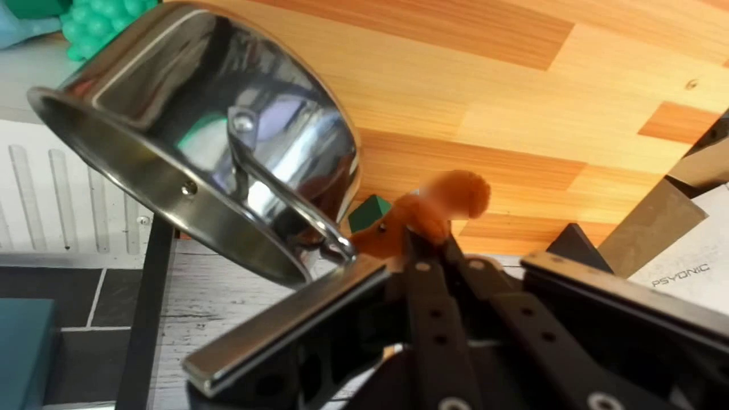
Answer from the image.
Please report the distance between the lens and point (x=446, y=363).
3.1 in.
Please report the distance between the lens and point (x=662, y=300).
4.2 in.
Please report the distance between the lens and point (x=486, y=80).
10.1 in.
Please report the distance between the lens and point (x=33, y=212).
10.1 in.
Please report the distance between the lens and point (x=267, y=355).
3.5 in.
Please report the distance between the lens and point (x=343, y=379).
4.5 in.
